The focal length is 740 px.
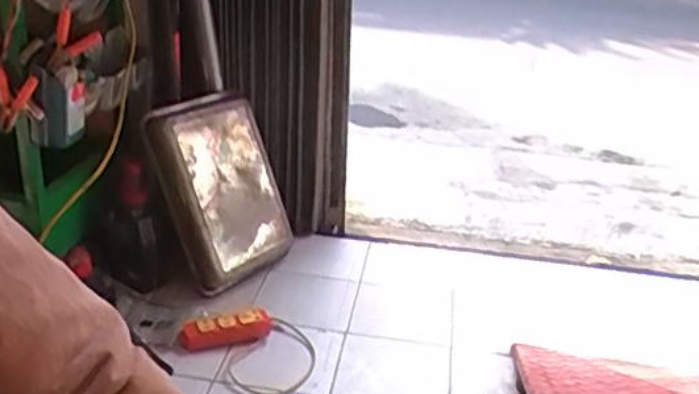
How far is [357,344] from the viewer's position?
4.549ft

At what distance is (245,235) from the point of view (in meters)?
1.478

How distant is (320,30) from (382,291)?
0.542 m

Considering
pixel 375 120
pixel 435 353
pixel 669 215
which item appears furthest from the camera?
pixel 375 120

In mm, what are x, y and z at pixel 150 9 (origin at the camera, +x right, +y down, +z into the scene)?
(-388, -364, 1446)

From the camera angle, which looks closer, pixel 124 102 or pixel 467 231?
pixel 124 102

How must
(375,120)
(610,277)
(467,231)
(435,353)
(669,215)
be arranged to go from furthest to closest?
(375,120) > (669,215) > (467,231) > (610,277) > (435,353)

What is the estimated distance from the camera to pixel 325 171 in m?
1.657

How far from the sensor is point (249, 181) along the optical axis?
1490 millimetres

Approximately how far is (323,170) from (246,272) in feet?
0.995

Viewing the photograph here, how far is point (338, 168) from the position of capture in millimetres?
1694

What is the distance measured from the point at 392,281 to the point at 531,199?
2.209 feet

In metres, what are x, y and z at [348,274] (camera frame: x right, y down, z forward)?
(-0.003, 0.163, 1.559)

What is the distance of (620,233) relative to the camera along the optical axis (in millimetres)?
1996

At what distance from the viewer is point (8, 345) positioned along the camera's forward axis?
0.830 feet

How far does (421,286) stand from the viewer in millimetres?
1591

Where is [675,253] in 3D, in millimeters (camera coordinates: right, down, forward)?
(881, 153, 2027)

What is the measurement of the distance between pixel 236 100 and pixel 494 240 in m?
0.782

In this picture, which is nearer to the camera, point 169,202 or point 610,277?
point 169,202

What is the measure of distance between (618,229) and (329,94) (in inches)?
37.93

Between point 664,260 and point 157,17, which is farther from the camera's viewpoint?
point 664,260

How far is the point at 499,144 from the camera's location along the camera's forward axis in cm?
277.7

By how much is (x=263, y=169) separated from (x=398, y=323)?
16.14 inches
